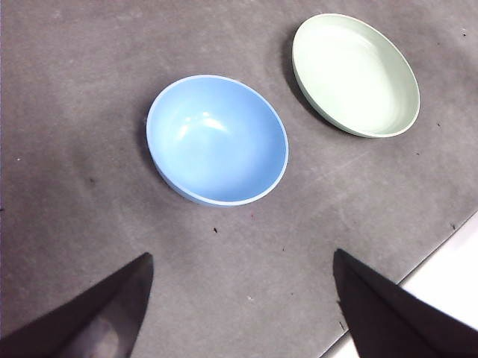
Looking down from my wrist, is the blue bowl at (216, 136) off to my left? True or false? True
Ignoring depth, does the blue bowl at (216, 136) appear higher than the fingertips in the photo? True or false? True
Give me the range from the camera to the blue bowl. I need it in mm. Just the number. 368
